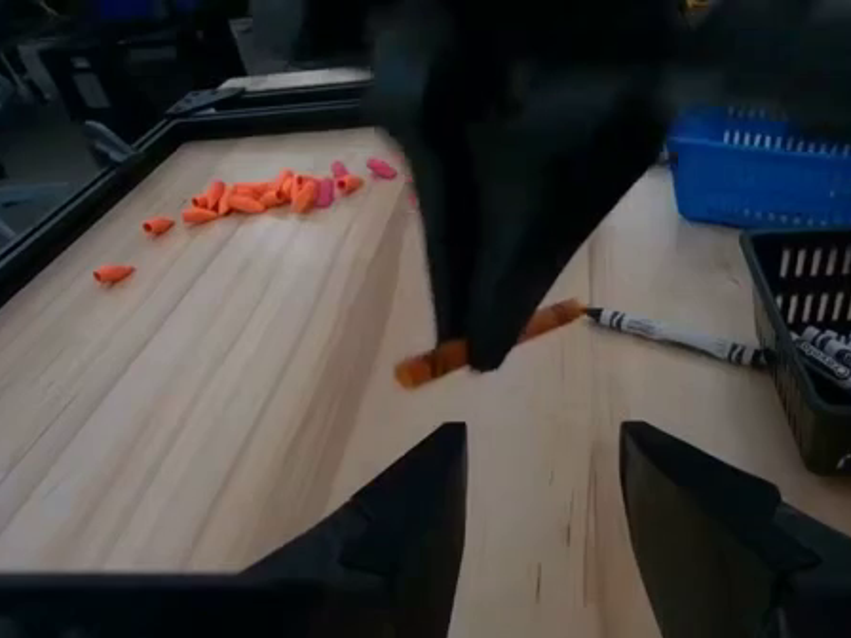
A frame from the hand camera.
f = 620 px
Input: If someone wants to set a spoon beside the white-and-black crayon at (734, 352) on the same side as the gripper, which side, right or left, in the camera's view should they use?
Output: Left
Input: Gripper's leading side when heading for the white crayon at (823, 363), camera view: left or right?
Output: Right
Input: Moving sideways at a steady speed, the white crayon at (823, 363) would exit the picture quickest by heading which way, right or left?
Output: Right
